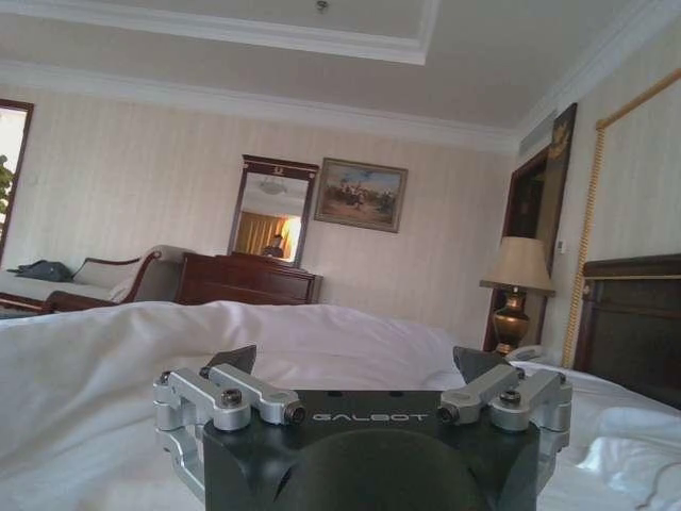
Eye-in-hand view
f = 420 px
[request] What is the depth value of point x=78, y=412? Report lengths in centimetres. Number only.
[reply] 48.2
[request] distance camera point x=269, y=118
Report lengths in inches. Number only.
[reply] 159.0
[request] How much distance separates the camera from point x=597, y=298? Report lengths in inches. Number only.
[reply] 75.7
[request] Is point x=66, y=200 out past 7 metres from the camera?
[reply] No
